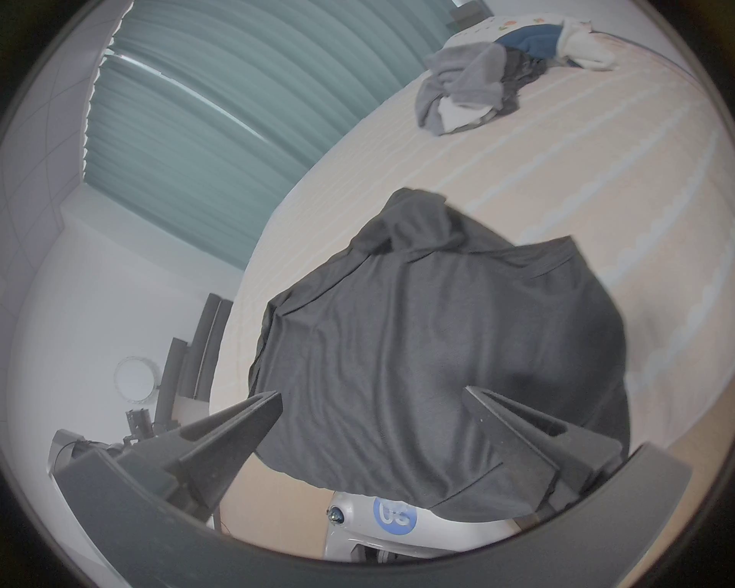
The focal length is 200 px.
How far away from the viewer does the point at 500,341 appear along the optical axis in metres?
0.137

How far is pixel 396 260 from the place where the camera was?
251 mm

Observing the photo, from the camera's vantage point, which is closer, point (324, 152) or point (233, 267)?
point (324, 152)

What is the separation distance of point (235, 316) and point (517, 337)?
3.240ft

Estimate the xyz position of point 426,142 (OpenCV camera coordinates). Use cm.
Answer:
(12.2, -30.7, 33.3)

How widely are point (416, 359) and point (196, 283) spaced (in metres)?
2.686

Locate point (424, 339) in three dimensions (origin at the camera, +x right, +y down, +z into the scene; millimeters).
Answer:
(56, 43, 184)

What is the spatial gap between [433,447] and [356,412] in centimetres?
9.1

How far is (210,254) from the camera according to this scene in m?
2.074

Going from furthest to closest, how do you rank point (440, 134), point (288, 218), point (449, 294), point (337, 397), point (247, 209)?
point (247, 209) > point (288, 218) > point (440, 134) > point (337, 397) > point (449, 294)

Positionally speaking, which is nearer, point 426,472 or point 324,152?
point 426,472

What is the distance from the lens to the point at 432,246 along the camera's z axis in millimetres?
210

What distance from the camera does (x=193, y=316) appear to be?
182.5 centimetres

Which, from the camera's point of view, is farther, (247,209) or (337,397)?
(247,209)

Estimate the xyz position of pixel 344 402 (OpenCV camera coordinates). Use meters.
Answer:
(-0.026, 0.125, 0.212)

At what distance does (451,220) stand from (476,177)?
98 millimetres

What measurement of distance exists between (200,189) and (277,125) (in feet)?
3.247

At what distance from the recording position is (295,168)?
1.428 m

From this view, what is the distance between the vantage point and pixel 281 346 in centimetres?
37.6

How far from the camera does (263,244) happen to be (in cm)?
102.9

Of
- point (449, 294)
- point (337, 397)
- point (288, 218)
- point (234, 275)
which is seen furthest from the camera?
point (234, 275)

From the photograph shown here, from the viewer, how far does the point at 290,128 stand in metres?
1.150

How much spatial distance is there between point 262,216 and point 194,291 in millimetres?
1234
